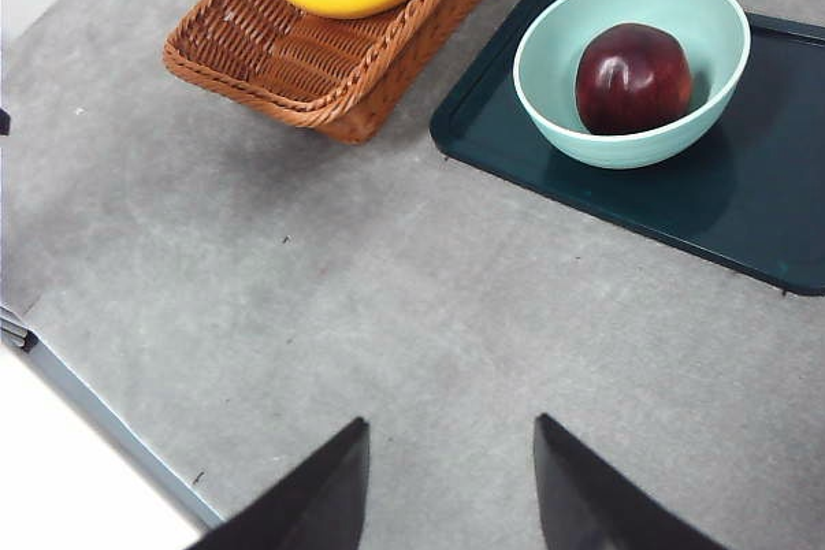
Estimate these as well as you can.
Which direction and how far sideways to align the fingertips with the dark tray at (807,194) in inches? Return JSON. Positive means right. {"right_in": 7.3}
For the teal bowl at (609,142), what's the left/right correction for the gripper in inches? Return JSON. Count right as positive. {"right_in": 3.1}
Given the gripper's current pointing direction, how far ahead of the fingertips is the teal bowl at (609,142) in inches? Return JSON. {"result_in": 8.1}
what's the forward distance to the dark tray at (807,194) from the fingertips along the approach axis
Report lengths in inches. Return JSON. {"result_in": 8.3}
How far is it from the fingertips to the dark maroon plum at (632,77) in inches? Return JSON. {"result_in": 10.2}
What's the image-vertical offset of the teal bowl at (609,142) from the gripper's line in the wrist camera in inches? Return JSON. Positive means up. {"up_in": 1.1}
